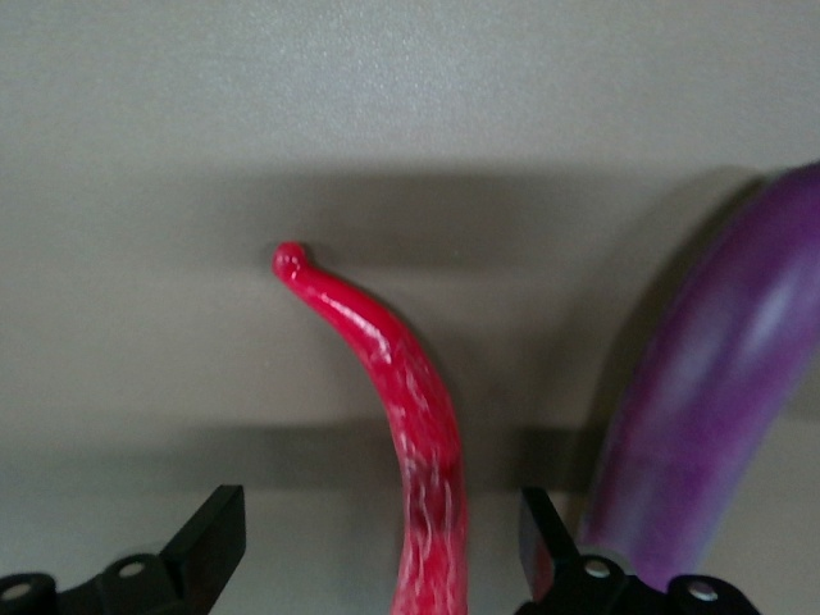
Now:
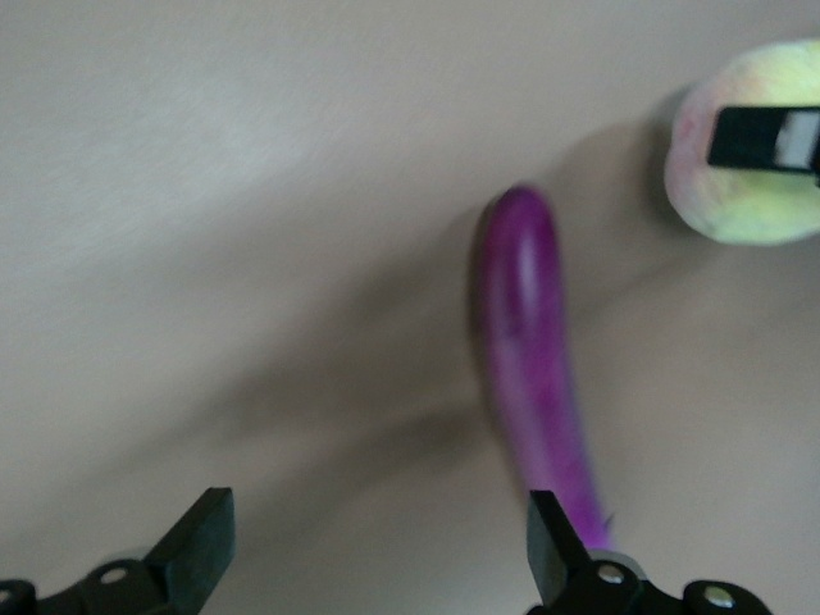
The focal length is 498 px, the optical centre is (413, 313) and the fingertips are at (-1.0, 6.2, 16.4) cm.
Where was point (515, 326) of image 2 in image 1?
[713, 367]
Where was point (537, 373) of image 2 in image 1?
[700, 446]
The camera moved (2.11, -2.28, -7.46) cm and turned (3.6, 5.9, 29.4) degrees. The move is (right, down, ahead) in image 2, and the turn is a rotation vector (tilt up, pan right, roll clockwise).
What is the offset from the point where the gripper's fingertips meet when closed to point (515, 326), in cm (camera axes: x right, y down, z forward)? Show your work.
Same point in image 1: (713, 367)
Lens distortion: small
With the camera's turn undone = (713, 367) rotated by (-3.6, -5.9, -29.4) degrees = (645, 260)
Shift in x = 645 - 515 = 130 px
Pixels from centre = 645 - 413 = 232 px
Depth = (focal length * move right - pixels from centre * move ahead) / shift = (498 * 2.11 - 232 * (-7.46)) / 130 = (1050.78 - (-1730.72)) / 130 = 2781.5 / 130 = 21.4 cm
Right of the camera = (x - centre x) * depth / focal length = (515 - 413) * 21.4 / 498 = 4.4 cm
Down from the camera = (y - centre y) * depth / focal length = (326 - 313) * 21.4 / 498 = 0.6 cm
Offset = (right, down, depth) - fingertips = (4.4, 0.6, 21.4) - (-1.0, 6.2, 16.4) = (5.4, -5.6, 5.0) cm
Between the fingers? no
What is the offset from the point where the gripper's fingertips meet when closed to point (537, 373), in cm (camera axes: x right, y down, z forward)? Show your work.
Same point in image 1: (700, 446)
Lens distortion: small
With the camera's turn undone = (700, 446) rotated by (-3.6, -5.9, -29.4) degrees = (673, 331)
Shift in x = 673 - 537 = 136 px
Pixels from centre = 673 - 413 = 260 px
Depth = (focal length * move right - pixels from centre * move ahead) / shift = (498 * 2.11 - 260 * (-7.46)) / 136 = (1050.78 - (-1939.6)) / 136 = 2990.38 / 136 = 22.0 cm
Right of the camera = (x - centre x) * depth / focal length = (537 - 413) * 22.0 / 498 = 5.5 cm
Down from the camera = (y - centre y) * depth / focal length = (373 - 313) * 22.0 / 498 = 2.7 cm
Offset = (right, down, depth) - fingertips = (5.5, 2.7, 22.0) - (-1.0, 6.2, 16.4) = (6.5, -3.5, 5.6) cm
Between the fingers? no
